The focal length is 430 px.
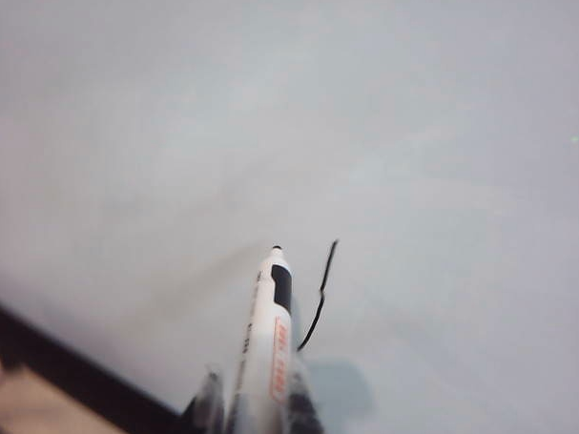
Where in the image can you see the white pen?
[270,341]

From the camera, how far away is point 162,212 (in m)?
0.289

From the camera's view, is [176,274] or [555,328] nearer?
[555,328]

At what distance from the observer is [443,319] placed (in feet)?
0.727

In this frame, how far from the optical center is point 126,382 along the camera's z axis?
0.411 m

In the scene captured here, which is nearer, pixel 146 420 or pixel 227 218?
pixel 227 218

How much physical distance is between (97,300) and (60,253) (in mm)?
51

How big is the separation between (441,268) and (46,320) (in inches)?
15.65

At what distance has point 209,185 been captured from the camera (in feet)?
0.867

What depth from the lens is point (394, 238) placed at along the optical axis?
21.9 centimetres

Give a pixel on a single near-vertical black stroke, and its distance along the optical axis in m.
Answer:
(327, 269), 0.242 m

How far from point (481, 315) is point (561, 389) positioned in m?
0.051

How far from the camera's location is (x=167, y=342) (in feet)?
1.157

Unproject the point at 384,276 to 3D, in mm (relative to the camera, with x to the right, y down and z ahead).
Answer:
(50, 31, 228)

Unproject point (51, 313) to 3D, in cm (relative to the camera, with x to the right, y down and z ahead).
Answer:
(-23.2, 9.4, 42.7)

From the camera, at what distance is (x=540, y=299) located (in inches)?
7.74

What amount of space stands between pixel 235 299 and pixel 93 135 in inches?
5.79

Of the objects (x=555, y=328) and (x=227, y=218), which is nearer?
(x=555, y=328)

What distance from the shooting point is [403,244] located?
218 mm
